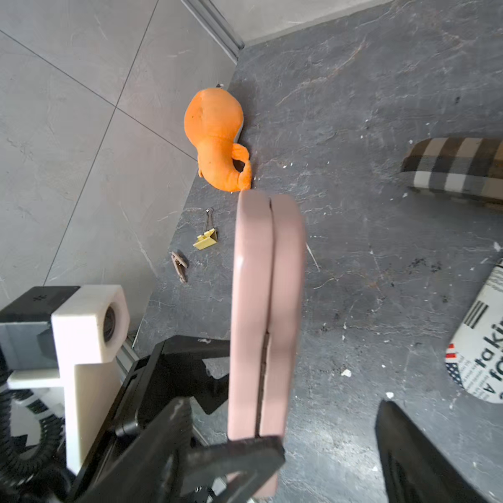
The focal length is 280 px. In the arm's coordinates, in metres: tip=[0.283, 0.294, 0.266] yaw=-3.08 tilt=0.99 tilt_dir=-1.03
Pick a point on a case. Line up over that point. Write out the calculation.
Case: pixel (267, 305)
Spot straight below the gripper: (429, 386)
Gap right in the picture ≈ -0.012 m
Gap up in the picture ≈ 0.036 m
Picture right, in the arm's axes = (cos(yaw), sin(yaw)) = (cos(-3.08), sin(-3.08)) = (-0.998, -0.062)
Picture up, in the arm's axes = (-sin(yaw), cos(yaw)) = (0.062, -0.998)
Move = gap right × picture right + gap up × picture up = -0.012 × (-0.998, -0.062) + 0.036 × (0.062, -0.998) = (0.014, -0.035) m
Goal = tip + move = (0.283, 0.294) + (0.014, -0.035) = (0.297, 0.259) m
Distance to move = √(0.014² + (-0.035)²) = 0.038 m
Already lined up (within 0.02 m)? 0.038 ≥ 0.02, so no
